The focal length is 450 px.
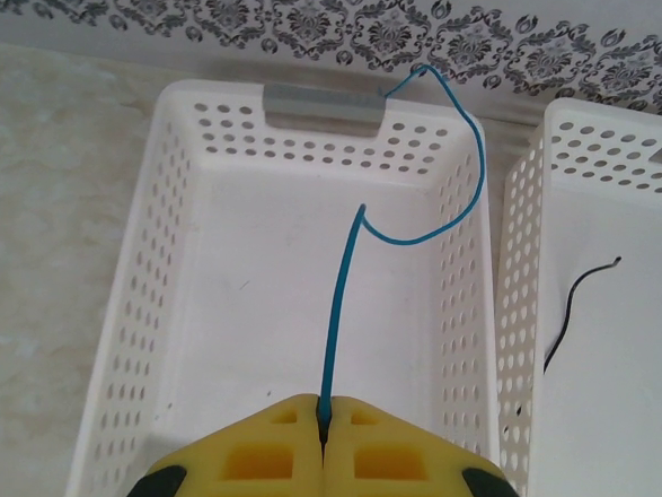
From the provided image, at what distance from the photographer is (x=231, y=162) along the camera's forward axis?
0.347m

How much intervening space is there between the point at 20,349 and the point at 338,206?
0.248 m

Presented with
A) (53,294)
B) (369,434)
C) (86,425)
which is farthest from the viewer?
(53,294)

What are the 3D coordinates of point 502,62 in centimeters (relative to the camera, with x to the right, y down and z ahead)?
(13.0, -14.0, 33.9)

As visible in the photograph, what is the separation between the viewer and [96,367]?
0.220 meters

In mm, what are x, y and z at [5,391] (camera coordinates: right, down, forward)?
(-218, 96, 287)

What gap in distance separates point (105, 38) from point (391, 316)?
322 mm

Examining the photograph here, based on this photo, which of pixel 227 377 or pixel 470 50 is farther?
pixel 470 50

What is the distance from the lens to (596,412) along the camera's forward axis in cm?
31.3

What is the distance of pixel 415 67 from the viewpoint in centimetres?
35.3

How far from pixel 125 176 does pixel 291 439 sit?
32.9 cm

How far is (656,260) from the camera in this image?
35.7cm

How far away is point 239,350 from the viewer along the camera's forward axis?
0.307 m

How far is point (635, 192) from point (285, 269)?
28.8 centimetres

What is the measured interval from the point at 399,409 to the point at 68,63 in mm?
392

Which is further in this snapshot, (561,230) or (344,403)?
(561,230)

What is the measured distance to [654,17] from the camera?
0.953 feet

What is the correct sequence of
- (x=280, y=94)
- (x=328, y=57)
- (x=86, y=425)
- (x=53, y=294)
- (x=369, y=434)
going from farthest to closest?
1. (x=328, y=57)
2. (x=53, y=294)
3. (x=280, y=94)
4. (x=86, y=425)
5. (x=369, y=434)

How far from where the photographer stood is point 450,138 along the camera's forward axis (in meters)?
0.305

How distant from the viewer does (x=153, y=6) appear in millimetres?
326

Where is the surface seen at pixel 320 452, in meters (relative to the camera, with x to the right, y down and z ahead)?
(-0.002, 0.032, 0.068)

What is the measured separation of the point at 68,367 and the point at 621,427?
38.8 centimetres

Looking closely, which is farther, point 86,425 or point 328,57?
point 328,57
